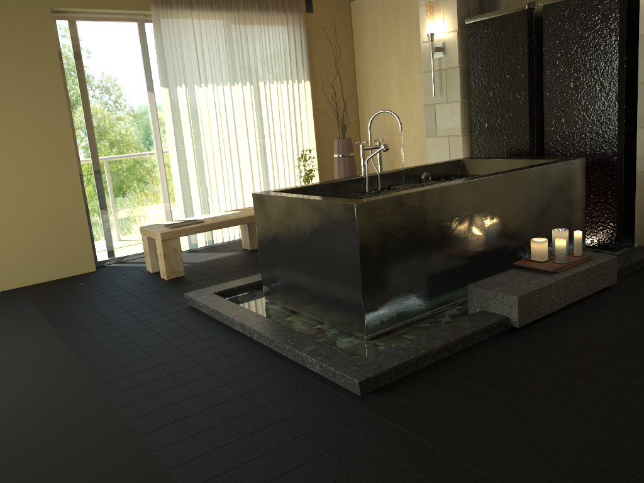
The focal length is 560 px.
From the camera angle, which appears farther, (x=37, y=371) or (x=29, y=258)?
(x=29, y=258)

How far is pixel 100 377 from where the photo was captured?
2.82 meters

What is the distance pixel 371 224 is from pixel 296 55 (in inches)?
151

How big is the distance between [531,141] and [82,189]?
13.2 feet

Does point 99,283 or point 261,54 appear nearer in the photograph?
point 99,283

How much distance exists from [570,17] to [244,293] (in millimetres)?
3162

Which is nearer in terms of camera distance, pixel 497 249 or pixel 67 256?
pixel 497 249

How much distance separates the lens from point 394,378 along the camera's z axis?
8.20 ft

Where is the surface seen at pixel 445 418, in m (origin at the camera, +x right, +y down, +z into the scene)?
(0.48, 0.72, 2.16)

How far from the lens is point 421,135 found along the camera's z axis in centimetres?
601

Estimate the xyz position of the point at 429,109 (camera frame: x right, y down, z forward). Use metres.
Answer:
(1.05, -1.20, 5.42)

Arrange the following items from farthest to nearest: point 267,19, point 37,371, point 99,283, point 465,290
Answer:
point 267,19 > point 99,283 > point 465,290 > point 37,371

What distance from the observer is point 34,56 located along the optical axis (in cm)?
469

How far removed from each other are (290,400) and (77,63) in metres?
4.04

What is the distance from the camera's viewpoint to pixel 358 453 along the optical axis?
6.52 ft

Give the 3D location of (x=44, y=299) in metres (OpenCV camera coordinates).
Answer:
(-2.16, 0.52, 4.35)

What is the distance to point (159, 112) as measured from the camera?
556cm

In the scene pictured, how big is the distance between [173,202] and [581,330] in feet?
13.6

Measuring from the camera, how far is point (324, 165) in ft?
21.5

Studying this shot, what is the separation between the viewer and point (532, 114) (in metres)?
4.61

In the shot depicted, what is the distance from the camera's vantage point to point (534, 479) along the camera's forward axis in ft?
5.79

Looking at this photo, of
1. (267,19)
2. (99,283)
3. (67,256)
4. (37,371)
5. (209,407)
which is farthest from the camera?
(267,19)

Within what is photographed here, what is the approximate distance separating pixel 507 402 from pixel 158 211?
425cm
